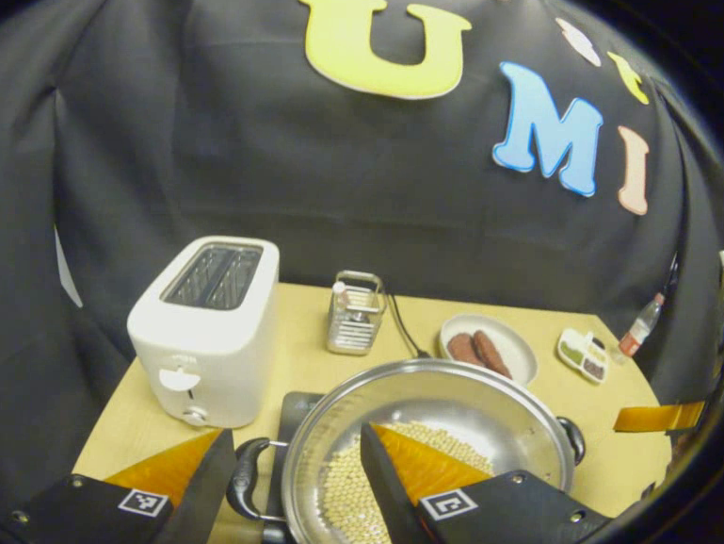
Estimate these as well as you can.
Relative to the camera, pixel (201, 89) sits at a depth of 0.399 m.
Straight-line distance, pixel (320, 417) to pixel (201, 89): 0.608 m.
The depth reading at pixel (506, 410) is 0.285 m.
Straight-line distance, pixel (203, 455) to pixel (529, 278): 0.835 m.
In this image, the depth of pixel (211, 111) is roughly 0.428 m.
